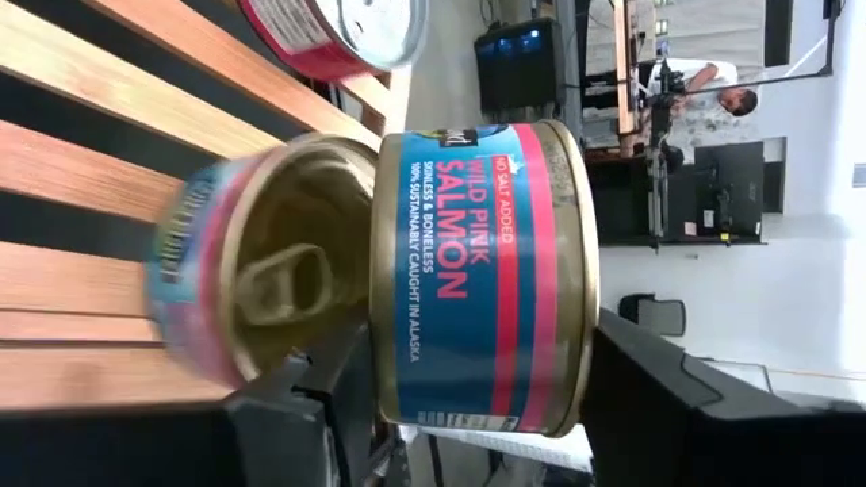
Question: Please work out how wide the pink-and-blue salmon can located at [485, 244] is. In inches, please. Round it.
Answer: 2

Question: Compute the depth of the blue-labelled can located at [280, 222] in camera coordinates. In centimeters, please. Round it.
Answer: 11

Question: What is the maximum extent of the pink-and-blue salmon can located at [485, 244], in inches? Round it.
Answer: 3

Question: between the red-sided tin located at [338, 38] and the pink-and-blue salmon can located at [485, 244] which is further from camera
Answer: red-sided tin

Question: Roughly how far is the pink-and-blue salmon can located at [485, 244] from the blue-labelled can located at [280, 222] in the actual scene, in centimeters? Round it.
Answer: 6

